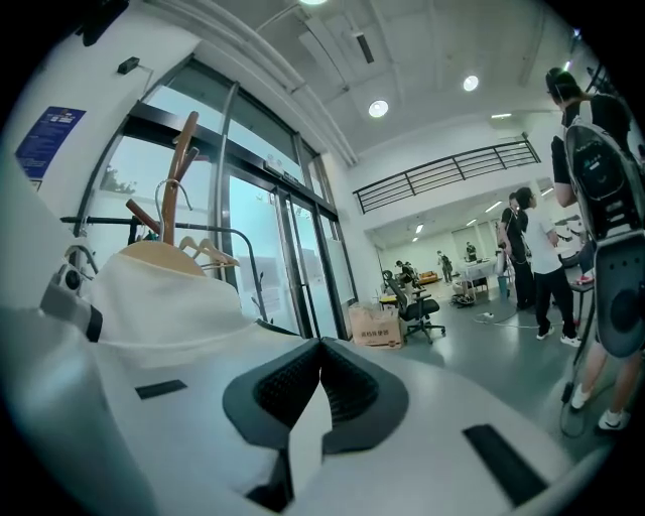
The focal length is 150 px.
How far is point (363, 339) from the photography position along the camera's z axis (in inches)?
84.05

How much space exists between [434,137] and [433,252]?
13.145 ft

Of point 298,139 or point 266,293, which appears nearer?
point 266,293

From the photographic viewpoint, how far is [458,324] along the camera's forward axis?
1970 mm

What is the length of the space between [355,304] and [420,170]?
4.101 meters

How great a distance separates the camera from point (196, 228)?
0.605 meters

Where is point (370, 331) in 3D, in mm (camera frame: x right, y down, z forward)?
(708, 1014, 2093)

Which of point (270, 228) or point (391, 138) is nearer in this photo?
point (270, 228)

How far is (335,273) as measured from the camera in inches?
103.03

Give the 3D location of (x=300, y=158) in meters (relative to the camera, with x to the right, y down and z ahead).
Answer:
(-0.434, -2.084, 2.698)

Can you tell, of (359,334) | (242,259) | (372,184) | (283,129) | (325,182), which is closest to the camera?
(242,259)

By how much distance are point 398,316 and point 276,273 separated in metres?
1.792

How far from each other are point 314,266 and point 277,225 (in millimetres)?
774

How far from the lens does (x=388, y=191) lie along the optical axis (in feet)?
12.811

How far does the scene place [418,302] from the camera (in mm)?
1931

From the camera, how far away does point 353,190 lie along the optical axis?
4380 mm

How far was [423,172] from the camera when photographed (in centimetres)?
340.9

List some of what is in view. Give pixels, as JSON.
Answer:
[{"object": "garment", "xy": [305, 439]}, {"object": "rack", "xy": [181, 162]}]
